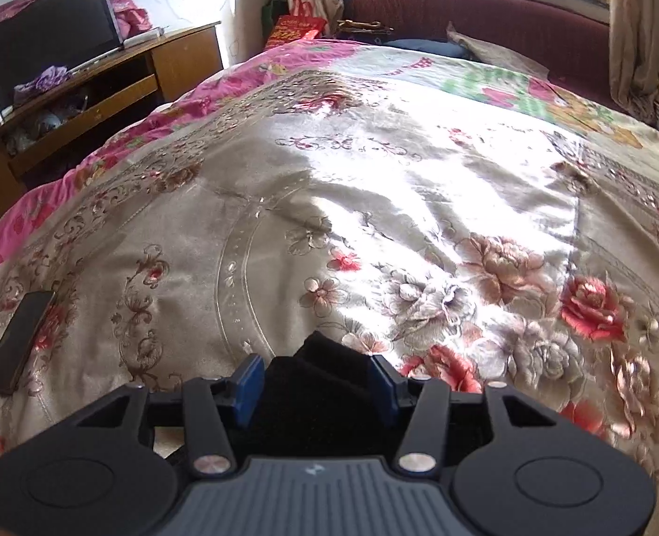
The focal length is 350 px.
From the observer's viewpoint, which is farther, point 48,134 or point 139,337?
point 48,134

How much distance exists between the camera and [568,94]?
75.5 cm

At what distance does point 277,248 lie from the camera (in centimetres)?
36.6

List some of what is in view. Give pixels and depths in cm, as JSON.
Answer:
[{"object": "dark phone", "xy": [19, 335], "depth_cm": 31.8}]

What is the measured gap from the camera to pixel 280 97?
0.689m

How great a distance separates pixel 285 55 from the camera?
3.163 feet

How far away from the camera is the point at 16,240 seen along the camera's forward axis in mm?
452

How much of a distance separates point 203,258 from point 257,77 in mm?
709

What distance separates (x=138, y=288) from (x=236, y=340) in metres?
0.145

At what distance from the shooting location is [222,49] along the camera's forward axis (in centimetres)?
132.3

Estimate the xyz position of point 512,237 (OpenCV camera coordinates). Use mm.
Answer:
(215, -37, 369)

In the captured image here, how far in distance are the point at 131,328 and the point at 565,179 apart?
617mm

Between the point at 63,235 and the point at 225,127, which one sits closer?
the point at 63,235

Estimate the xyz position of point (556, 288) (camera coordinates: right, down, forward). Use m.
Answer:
(0.242, 0.019, 0.315)

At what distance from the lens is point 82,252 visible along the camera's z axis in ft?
1.329

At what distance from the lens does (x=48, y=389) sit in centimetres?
26.5

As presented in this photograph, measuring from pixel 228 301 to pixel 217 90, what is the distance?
709 mm

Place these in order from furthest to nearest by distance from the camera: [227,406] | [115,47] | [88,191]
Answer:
[115,47]
[88,191]
[227,406]
